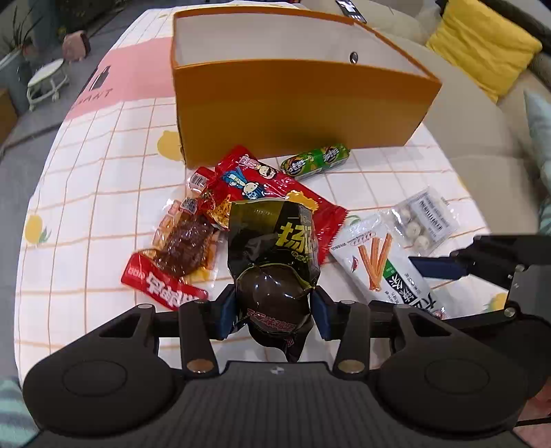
Q: How wide is the dark packet at [272, 241] where the fingers would close on it?
A: Somewhere near 4.6 cm.
Q: distance camera the white packet at [396, 282]
A: Approximately 18.5 cm.
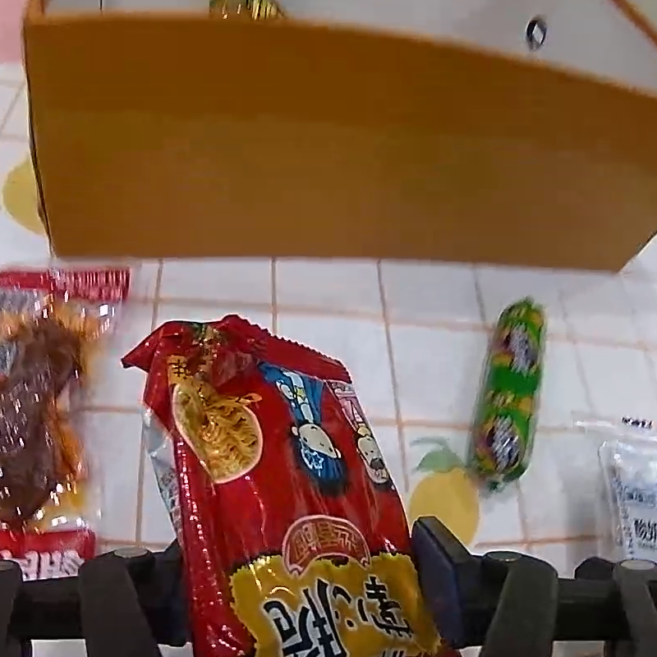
Q: How wide is the green sausage stick at [506, 408] where the fingers would close on it?
A: Somewhere near 2.3 cm.
Q: distance camera the green sausage stick at [506, 408]
A: Approximately 22.7 cm.
